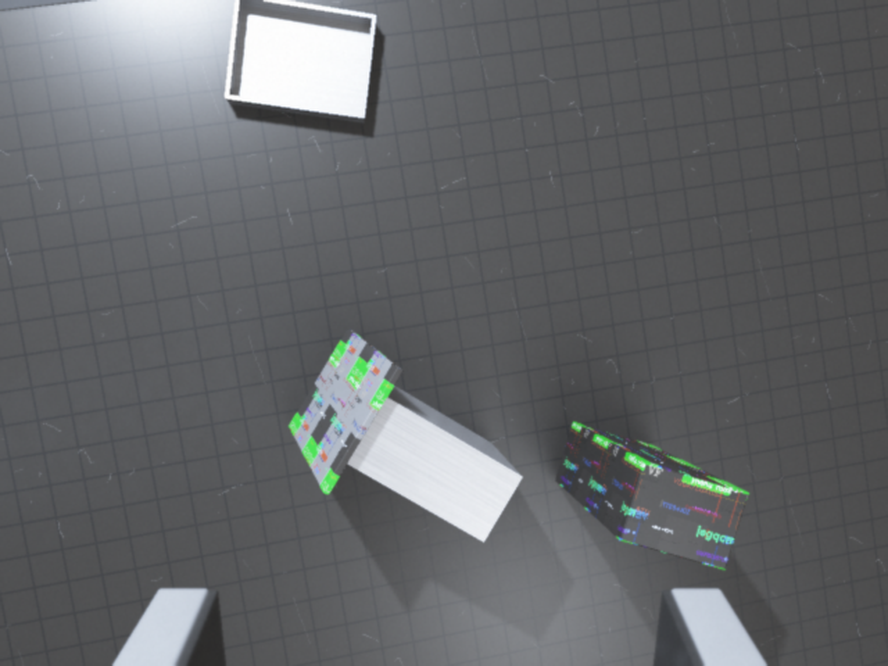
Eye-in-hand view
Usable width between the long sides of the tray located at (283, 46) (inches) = 3 inches
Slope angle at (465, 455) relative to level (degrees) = 1°
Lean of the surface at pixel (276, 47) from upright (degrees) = 90°
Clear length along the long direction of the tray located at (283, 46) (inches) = 4 inches
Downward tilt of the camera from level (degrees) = 83°
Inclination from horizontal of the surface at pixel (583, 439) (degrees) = 90°
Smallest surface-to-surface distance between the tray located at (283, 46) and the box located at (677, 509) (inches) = 11 inches
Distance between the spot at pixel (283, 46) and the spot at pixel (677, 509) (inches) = 16 inches
